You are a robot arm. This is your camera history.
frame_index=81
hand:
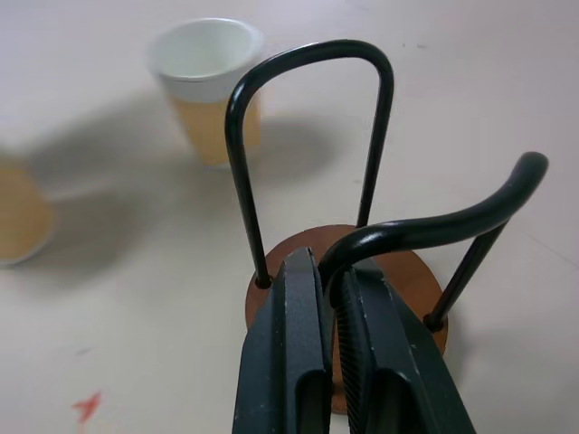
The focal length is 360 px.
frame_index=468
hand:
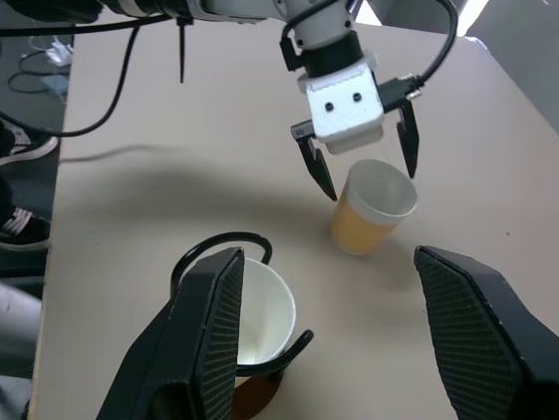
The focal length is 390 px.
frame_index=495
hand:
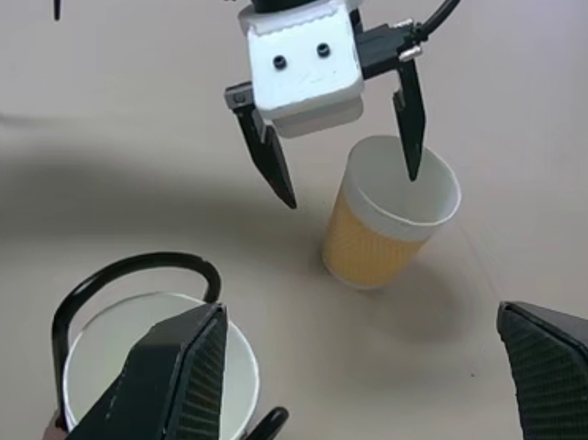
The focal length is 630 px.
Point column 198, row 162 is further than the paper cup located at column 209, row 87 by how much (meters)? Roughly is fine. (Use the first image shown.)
Roughly 0.07 m.
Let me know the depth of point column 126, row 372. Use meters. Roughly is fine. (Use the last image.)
Close to 0.08 m.
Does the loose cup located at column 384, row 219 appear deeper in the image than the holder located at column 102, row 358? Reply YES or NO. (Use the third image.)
YES
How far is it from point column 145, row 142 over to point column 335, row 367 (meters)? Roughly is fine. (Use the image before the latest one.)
Somewhere around 0.31 m.
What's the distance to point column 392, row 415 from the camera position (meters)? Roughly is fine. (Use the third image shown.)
It's about 0.36 m away.
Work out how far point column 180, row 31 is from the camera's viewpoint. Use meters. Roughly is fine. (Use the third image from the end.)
Approximately 0.24 m.
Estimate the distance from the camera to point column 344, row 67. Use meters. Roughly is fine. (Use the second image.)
It's about 0.28 m away.
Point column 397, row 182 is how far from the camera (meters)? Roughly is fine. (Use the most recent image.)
0.40 m.
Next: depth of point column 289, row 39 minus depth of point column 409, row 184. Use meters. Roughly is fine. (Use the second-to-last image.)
My estimate is -0.07 m.
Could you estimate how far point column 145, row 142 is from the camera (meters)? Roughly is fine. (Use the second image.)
The camera is 0.44 m from point column 145, row 142.
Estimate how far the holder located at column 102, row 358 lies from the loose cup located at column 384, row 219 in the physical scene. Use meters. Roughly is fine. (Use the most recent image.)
My estimate is 0.17 m.
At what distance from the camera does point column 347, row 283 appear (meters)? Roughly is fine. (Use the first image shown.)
0.08 m.
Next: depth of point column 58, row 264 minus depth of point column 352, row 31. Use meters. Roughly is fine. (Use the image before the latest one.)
0.05 m farther.
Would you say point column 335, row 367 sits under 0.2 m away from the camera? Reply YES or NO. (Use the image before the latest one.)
NO
